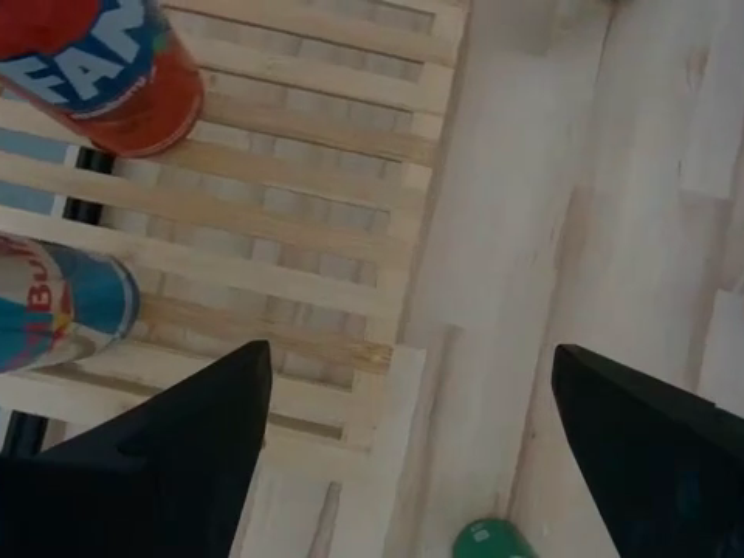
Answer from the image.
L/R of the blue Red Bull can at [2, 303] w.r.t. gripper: left
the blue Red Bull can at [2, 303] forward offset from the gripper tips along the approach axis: 4.4 cm
